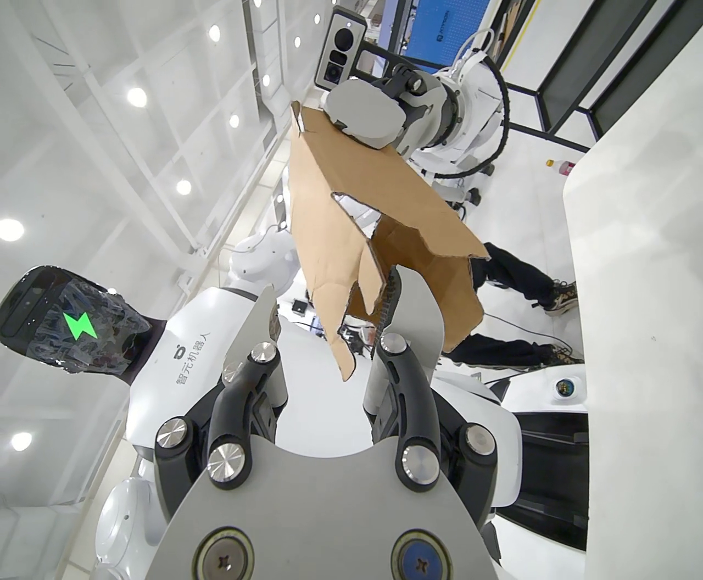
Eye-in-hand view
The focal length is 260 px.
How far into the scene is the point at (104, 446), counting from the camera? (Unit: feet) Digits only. 10.9
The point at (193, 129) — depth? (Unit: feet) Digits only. 11.1
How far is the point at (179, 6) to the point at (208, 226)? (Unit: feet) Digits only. 8.6
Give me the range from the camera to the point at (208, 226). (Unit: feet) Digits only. 13.6
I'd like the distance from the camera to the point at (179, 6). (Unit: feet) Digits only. 8.5
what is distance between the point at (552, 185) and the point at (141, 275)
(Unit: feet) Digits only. 14.0
